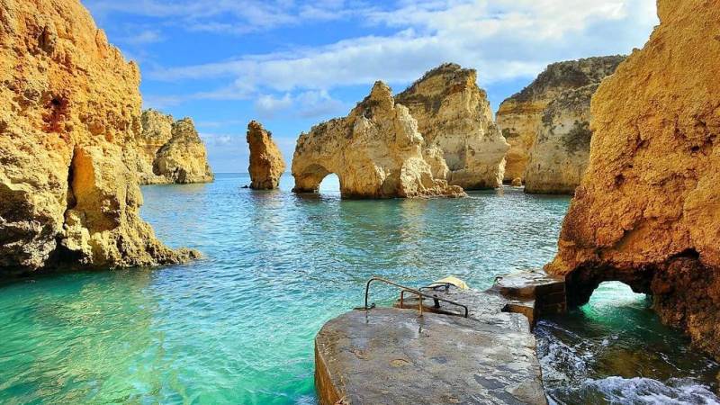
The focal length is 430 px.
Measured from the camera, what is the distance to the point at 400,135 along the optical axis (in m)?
38.2

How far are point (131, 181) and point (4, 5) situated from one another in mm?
4901

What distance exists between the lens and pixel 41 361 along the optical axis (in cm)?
638

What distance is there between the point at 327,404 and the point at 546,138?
133ft

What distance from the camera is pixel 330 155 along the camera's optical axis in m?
42.2

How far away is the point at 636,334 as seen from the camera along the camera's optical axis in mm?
6867

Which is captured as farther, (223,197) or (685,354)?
(223,197)

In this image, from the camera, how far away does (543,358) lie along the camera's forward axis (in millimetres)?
6043

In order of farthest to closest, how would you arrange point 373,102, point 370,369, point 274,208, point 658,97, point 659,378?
point 373,102, point 274,208, point 658,97, point 659,378, point 370,369

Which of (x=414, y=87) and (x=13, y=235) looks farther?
(x=414, y=87)

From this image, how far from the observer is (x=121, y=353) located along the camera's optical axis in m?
6.77

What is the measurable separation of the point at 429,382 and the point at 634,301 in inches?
270

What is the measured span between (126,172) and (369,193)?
2758 cm

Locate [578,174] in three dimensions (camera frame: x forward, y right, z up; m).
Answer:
(37.66, 19.19, 2.49)

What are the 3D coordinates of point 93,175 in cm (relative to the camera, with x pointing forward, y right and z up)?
(1116, -695, 72)

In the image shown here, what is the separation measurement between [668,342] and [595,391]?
2.23 meters

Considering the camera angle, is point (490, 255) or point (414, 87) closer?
point (490, 255)

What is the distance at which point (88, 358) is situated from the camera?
6512mm

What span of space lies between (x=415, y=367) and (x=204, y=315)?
5703 millimetres

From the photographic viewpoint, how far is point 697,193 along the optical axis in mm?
5965

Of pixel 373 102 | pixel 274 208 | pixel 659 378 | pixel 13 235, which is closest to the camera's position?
pixel 659 378

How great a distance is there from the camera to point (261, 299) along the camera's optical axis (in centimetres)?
974

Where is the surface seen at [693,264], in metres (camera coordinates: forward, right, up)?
(6.24, 4.86, -0.90)
